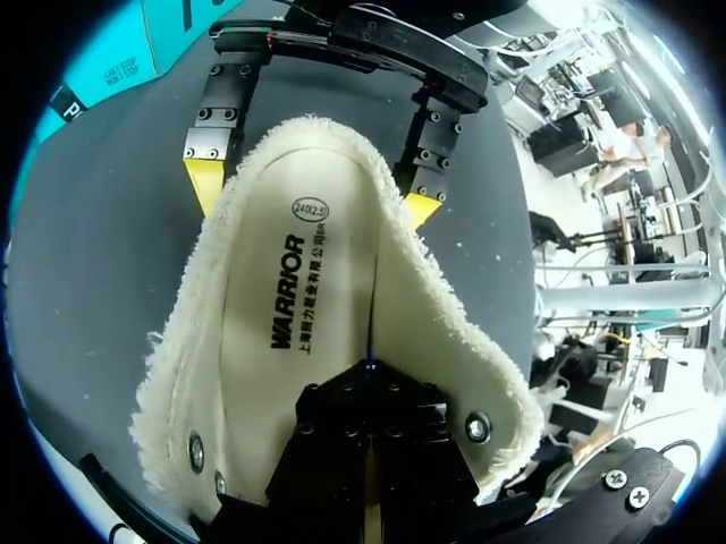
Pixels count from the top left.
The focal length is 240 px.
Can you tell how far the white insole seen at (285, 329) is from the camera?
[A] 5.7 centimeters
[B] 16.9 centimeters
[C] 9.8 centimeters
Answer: C
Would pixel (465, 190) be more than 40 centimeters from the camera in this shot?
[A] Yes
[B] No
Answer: B
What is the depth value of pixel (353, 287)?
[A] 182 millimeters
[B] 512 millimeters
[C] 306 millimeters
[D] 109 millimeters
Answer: D
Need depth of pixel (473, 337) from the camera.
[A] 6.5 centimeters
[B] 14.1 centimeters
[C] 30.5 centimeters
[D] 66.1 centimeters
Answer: A
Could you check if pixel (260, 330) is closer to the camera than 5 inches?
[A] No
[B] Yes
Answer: B
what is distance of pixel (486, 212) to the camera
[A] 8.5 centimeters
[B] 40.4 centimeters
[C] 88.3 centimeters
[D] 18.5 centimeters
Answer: D
